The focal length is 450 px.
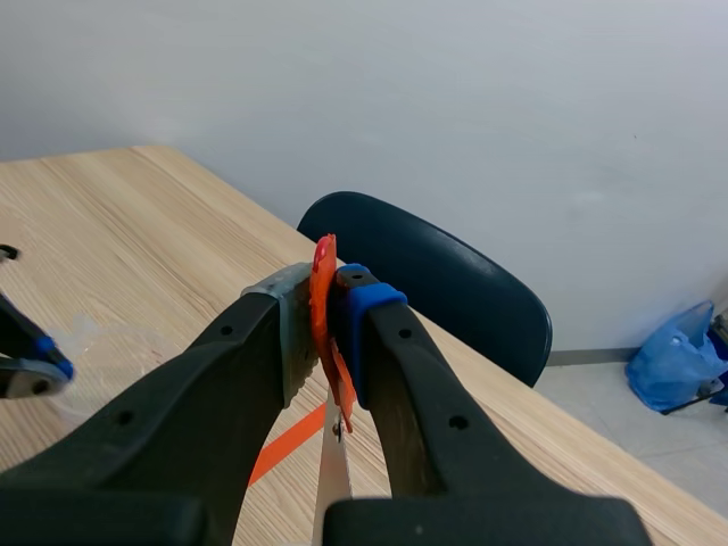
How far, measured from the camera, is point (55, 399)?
15.88 inches

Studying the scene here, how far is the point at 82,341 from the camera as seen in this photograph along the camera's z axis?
1.522 feet

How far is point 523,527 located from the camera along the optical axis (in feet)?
0.137

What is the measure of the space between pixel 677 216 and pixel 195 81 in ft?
4.597

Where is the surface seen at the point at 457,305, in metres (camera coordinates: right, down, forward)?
(0.127, 0.051, 0.653)

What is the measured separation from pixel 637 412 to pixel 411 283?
1424 millimetres

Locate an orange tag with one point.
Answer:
[327, 254]

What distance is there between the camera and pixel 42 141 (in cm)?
81.2

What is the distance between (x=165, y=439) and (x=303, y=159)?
948 mm

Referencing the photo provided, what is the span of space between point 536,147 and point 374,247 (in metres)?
0.612

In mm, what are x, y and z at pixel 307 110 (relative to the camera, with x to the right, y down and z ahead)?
(-129, -325, 903)

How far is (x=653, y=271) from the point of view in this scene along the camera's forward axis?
1506mm

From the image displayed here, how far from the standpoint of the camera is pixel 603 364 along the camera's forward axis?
5.947 ft

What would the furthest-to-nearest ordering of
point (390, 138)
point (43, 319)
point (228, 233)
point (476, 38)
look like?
point (390, 138) > point (476, 38) > point (228, 233) > point (43, 319)

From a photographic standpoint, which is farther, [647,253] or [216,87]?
[647,253]

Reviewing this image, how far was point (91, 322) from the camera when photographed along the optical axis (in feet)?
1.594

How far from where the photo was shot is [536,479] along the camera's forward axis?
5.5cm

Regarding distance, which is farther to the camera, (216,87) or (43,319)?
(216,87)
